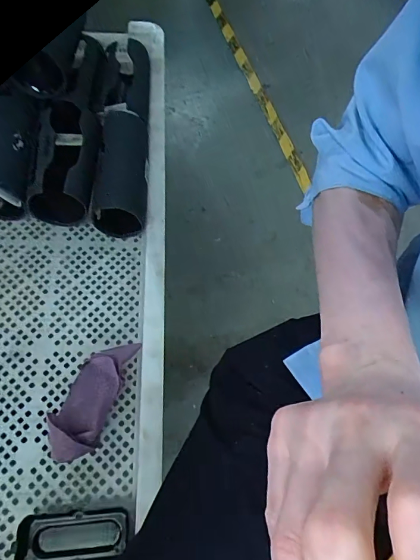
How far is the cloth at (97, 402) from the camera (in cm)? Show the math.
Edge pixels: (109, 348), (61, 463)
True size ≈ 14.3 cm
Size in pixels = √((109 - 61)² + (463 - 348)²) = 125 px
Focal length ≈ 390 px
Depth = focal length × true size / size in pixels = 390 × 14.3 / 125 = 44.6 cm
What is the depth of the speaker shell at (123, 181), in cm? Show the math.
Edge pixels: (121, 110), (118, 238)
True size ≈ 18.3 cm
Size in pixels = √((121 - 118)² + (238 - 110)²) = 128 px
Depth = focal length × true size / size in pixels = 390 × 18.3 / 128 = 55.8 cm
